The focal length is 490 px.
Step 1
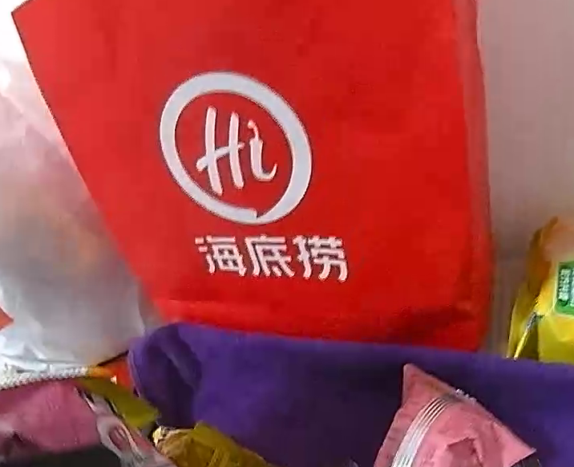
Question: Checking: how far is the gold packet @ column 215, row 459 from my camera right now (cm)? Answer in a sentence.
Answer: I'd estimate 22.3 cm.

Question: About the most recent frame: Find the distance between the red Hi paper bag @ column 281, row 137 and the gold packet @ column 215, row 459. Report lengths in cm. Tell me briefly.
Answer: Just about 15.4 cm.

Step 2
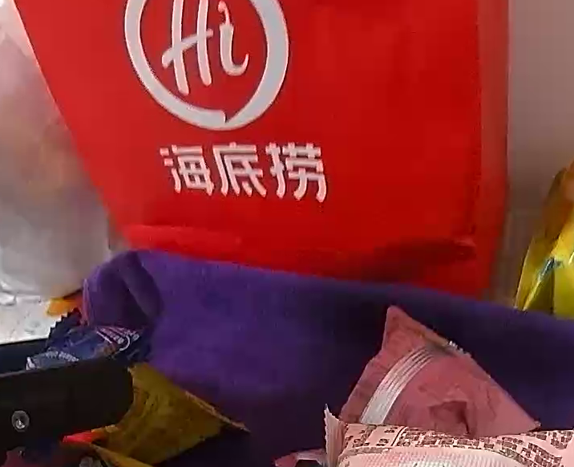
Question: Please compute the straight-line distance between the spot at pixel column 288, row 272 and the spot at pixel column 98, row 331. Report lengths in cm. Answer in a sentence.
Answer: I get 11.8 cm.

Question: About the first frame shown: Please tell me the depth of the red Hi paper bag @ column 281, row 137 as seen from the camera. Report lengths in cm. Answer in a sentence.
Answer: I'd estimate 22.5 cm.

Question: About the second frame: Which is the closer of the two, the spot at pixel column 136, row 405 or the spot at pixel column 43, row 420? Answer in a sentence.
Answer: That would be the spot at pixel column 43, row 420.

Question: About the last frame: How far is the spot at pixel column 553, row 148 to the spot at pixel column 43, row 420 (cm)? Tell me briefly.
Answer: 29.2 cm or so.

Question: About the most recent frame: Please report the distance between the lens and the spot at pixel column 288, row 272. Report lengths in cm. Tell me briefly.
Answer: Estimated at 24.7 cm.

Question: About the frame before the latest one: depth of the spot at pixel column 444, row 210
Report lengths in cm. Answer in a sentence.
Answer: It's roughly 21.0 cm from the lens.

